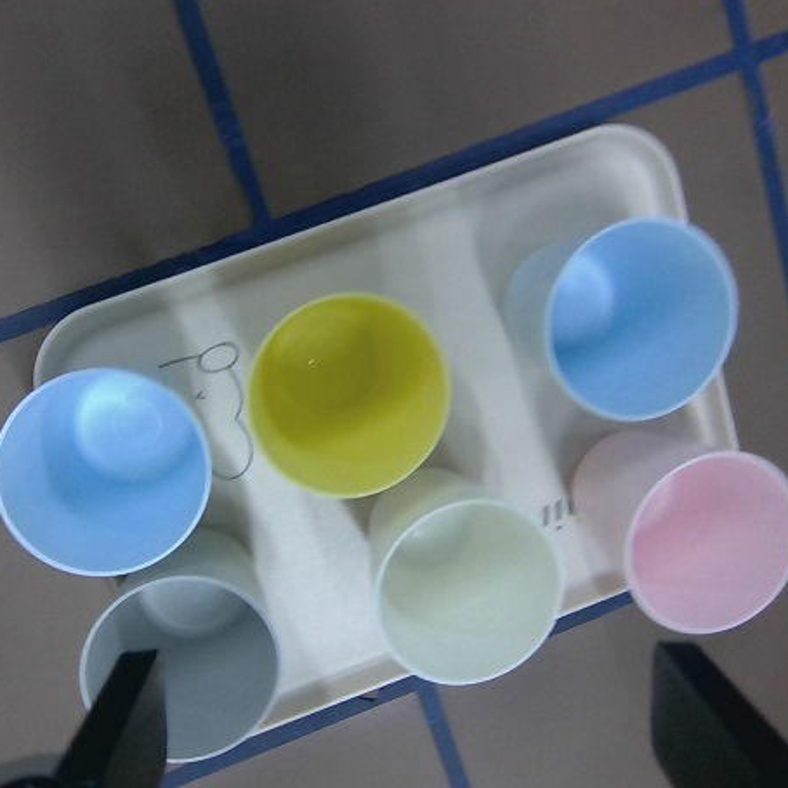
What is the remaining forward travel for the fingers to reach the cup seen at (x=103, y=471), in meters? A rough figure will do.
0.20 m in the pointing direction.
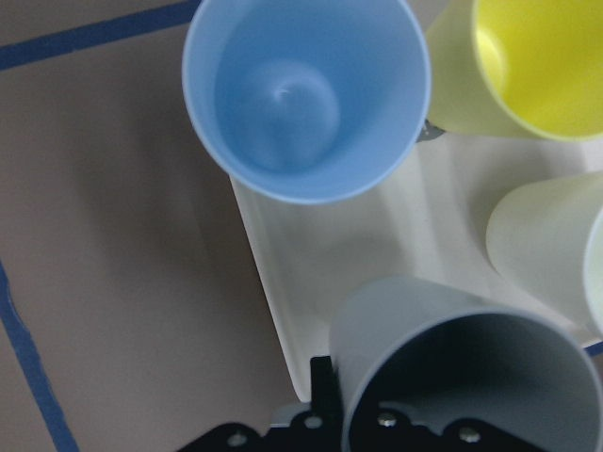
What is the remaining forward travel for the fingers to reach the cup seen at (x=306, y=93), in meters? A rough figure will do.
0.06 m in the pointing direction.
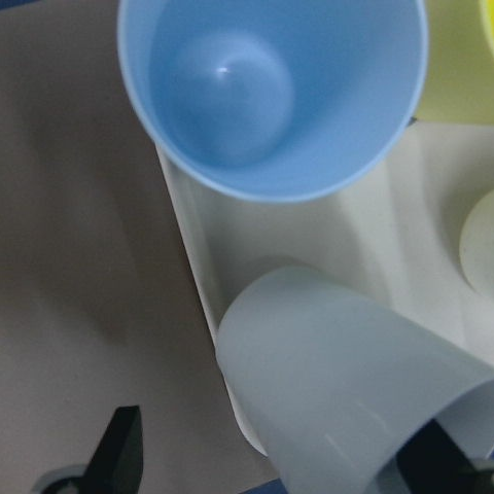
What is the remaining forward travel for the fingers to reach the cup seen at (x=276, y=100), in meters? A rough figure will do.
0.04 m in the pointing direction.
